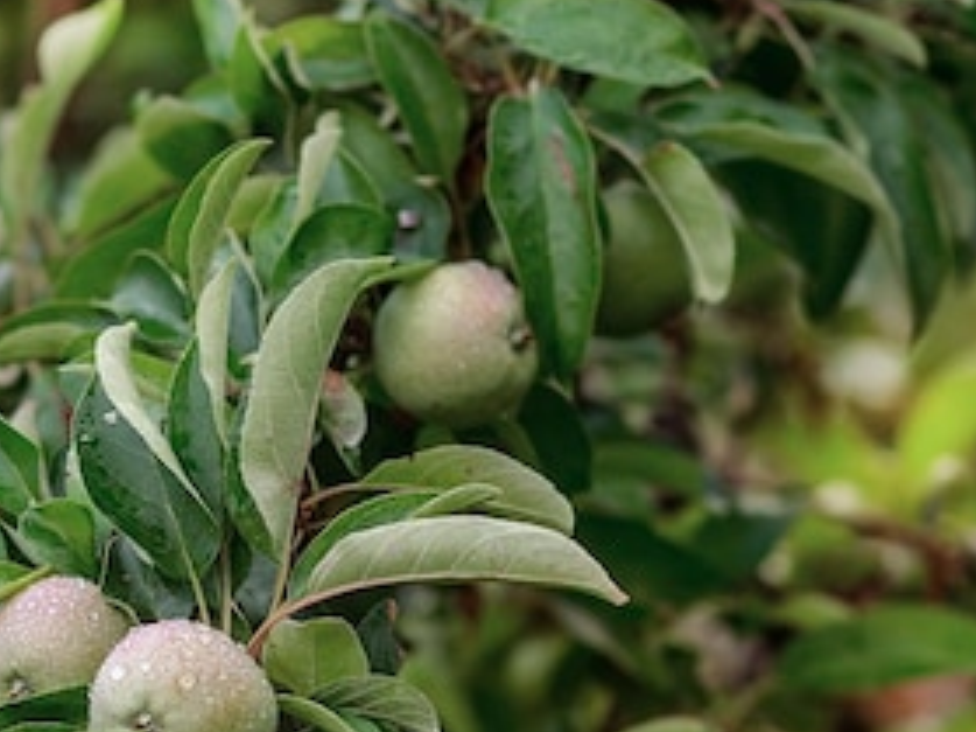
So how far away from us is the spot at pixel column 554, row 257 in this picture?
About 116.0 centimeters from the camera.

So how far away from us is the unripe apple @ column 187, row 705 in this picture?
About 99.6 centimeters from the camera.

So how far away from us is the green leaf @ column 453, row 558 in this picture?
About 103.2 centimeters from the camera.

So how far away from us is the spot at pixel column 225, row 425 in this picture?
About 106.9 centimeters from the camera.

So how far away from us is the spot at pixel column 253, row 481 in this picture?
About 105.0 centimeters from the camera.

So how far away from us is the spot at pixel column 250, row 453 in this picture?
About 105.1 centimeters from the camera.

